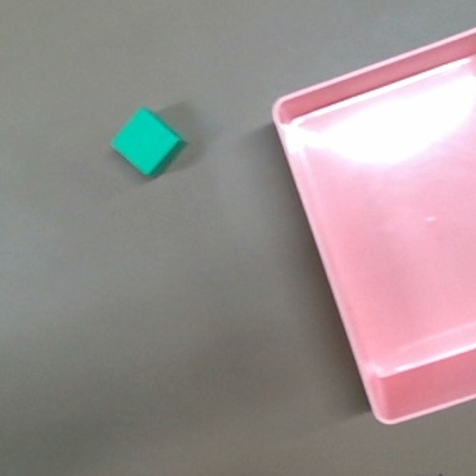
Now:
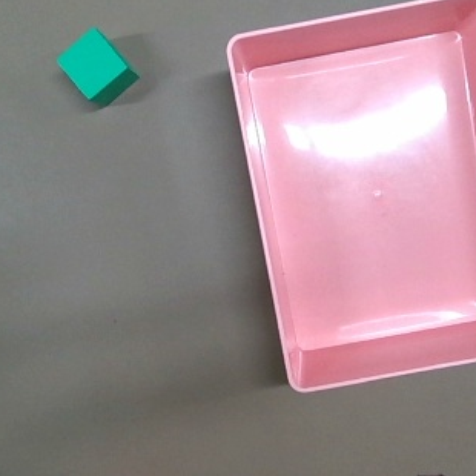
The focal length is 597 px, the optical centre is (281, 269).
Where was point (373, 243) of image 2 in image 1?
[435, 266]
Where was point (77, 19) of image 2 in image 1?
[123, 98]
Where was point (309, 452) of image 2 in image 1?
[400, 473]
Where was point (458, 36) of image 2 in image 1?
out of view
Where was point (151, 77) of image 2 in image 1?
[199, 141]
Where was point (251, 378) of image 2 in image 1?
[334, 411]
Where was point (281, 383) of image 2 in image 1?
[364, 411]
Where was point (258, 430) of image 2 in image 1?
[348, 459]
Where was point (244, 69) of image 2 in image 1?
[288, 121]
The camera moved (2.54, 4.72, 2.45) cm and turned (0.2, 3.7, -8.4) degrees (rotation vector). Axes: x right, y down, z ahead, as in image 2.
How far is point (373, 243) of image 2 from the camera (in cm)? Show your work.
Same point in image 1: (435, 266)
Lens distortion: small
Corrected for the turn = (435, 266) rotated by (-0.2, -3.7, 8.4) degrees = (393, 288)
Parallax in y = 288 - 243 = 45 px
Pixels from centre = 288 - 269 = 19 px
Depth = (focal length * move down - pixels from centre * move ahead) / parallax = (597 * 4.72 - 19 * 2.45) / 45 = (2817.84 - 46.55) / 45 = 2771.29 / 45 = 61.6 cm
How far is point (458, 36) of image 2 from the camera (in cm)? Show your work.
Same point in image 1: out of view, so can't triangulate
Estimated depth ~ 58.7 cm
